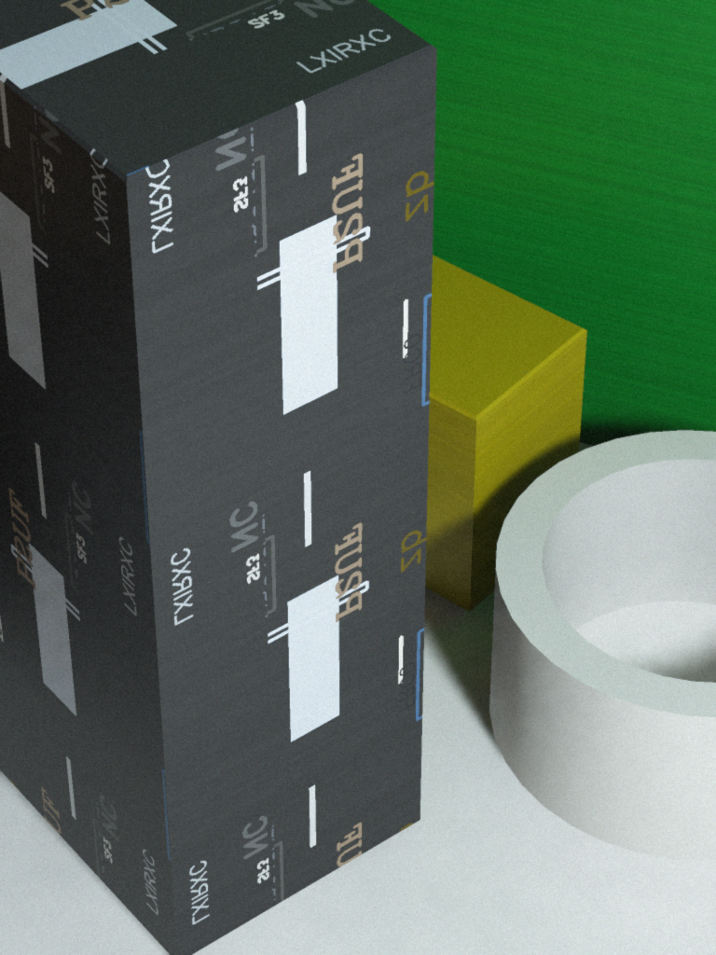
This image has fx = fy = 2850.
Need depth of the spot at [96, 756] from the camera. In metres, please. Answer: 0.626 metres
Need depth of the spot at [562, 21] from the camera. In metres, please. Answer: 0.690 metres
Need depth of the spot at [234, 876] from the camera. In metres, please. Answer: 0.634 metres
